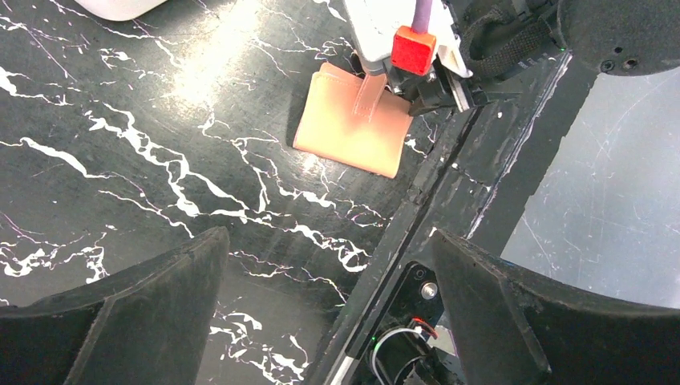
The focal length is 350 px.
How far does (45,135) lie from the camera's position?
10.51 inches

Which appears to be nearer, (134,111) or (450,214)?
(134,111)

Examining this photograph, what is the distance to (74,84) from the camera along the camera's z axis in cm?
26.7

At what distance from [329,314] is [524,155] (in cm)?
28.8

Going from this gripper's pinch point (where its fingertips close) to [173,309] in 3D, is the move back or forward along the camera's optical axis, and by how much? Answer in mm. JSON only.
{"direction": "back", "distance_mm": 49}

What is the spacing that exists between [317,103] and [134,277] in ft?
0.81

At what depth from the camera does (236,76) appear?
30.0 cm

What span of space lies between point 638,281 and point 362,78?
51.5 centimetres

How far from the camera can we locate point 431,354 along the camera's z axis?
311 millimetres

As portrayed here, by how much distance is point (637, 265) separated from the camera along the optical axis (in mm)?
497

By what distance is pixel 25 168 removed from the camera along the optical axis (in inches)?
10.50

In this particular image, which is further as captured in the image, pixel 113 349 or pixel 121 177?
pixel 121 177

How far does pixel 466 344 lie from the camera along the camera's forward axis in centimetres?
11.3

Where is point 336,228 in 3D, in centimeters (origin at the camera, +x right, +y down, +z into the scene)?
(0.3, 3.3, 35.1)

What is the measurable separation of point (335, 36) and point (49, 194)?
0.28 meters

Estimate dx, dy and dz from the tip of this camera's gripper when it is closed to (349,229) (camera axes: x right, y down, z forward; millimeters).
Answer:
(18, 17, 206)

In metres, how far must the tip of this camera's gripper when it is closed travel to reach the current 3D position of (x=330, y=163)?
0.19

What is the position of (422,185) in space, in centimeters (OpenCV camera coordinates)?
(9.7, -1.1, 37.5)

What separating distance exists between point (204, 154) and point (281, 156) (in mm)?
68

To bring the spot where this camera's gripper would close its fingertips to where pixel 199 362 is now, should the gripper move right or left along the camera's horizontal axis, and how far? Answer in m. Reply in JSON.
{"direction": "left", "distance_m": 0.045}

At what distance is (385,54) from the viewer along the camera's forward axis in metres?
0.17

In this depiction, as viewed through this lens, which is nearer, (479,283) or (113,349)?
(113,349)

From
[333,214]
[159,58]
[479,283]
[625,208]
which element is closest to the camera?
[479,283]

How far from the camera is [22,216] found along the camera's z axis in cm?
27.2

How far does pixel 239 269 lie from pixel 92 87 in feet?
0.64

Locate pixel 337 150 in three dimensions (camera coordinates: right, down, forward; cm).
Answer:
(0.3, -4.2, 32.2)

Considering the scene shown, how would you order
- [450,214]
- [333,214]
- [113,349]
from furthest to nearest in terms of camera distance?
[450,214] > [333,214] > [113,349]
